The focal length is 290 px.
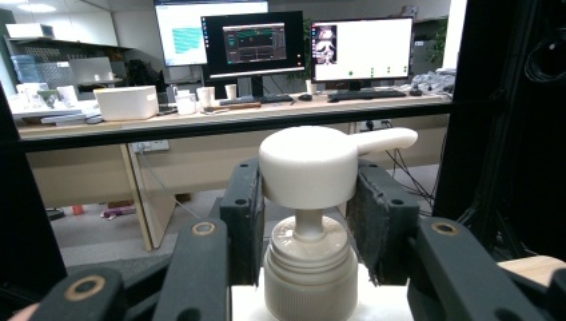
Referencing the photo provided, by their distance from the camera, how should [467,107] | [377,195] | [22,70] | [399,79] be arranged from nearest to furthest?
[377,195]
[467,107]
[399,79]
[22,70]

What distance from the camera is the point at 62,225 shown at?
6.388 feet

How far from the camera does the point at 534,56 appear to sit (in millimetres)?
1041

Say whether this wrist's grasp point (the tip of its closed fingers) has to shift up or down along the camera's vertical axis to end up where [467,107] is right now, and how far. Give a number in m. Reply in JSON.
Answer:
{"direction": "up", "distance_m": 0.222}

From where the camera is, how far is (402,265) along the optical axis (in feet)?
0.255

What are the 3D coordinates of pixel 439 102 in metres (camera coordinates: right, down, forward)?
(0.648, -0.242, 1.188)

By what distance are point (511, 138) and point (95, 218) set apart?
243.8 centimetres

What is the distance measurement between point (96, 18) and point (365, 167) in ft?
19.679

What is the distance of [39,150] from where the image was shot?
2.961ft

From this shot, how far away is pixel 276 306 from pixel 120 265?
1.763 m

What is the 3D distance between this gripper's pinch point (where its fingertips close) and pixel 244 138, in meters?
1.425

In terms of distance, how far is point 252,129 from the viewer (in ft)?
3.335

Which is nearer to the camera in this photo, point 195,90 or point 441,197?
point 441,197

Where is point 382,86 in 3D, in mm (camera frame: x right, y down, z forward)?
(696, -520, 2016)

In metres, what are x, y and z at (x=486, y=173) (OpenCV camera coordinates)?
(0.907, 0.054, 1.278)

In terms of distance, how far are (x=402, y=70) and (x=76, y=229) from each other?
2.372 metres

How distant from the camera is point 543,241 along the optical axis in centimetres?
123.2

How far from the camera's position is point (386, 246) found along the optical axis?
0.076 meters

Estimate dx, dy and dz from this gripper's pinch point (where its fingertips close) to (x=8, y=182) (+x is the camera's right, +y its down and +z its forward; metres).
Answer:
(-0.948, 0.066, 0.871)

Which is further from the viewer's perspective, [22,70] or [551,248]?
[22,70]

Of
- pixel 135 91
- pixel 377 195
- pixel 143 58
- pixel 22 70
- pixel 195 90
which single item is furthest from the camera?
pixel 143 58

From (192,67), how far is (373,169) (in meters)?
5.317

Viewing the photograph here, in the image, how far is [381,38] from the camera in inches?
70.51

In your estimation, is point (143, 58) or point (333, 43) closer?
point (333, 43)

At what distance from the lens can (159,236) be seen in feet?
5.601

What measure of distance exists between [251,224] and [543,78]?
136.1cm

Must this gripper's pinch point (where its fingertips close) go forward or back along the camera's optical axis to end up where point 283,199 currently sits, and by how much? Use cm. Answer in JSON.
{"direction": "back", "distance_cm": 2.5}
